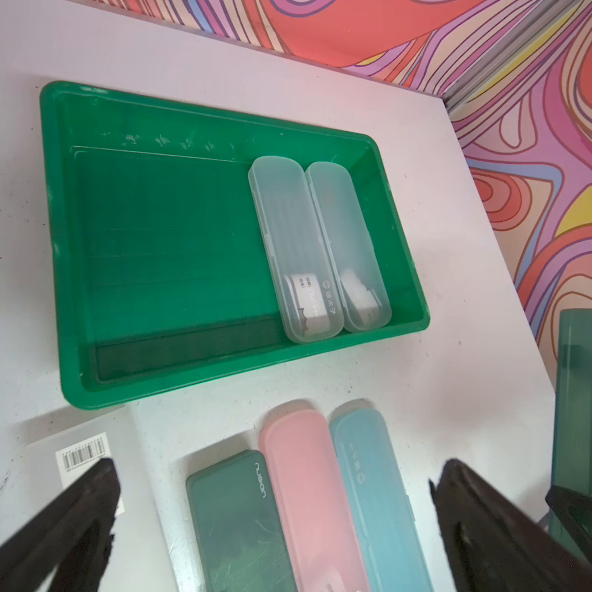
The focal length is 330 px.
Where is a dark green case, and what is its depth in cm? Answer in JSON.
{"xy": [240, 537], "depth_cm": 27.1}
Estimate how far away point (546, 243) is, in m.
0.614
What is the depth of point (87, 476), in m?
0.085
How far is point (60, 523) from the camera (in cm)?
7.2
